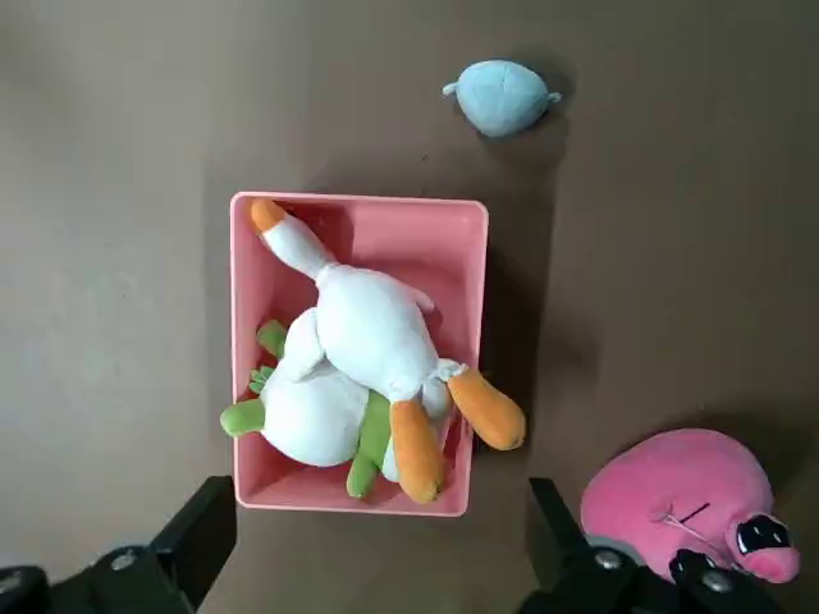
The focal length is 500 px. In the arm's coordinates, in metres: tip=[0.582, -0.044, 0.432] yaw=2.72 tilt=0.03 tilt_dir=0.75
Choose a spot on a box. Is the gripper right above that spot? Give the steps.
Box: pixel (428, 242)
Spot straight below the gripper: (407, 317)
Offset right in the image ≈ 0.022 m
Offset up in the image ≈ 0.069 m
Image right, in the arm's axes = (cos(yaw), sin(yaw)) = (cos(2.72), sin(2.72)) = (-0.912, 0.409)
Image up, in the arm's axes = (-sin(yaw), cos(yaw)) = (-0.409, -0.912)
Move = offset right · image right + offset up · image up = 0.022 · (-0.912, 0.409) + 0.069 · (-0.409, -0.912) = (-0.048, -0.054) m
Goal = tip + move = (0.582, -0.044) + (-0.048, -0.054) = (0.534, -0.098) m
Length of the move = √((-0.048)² + (-0.054)²) = 0.072 m
Lined up (within 0.02 m)? 0.072 ≥ 0.02, so no
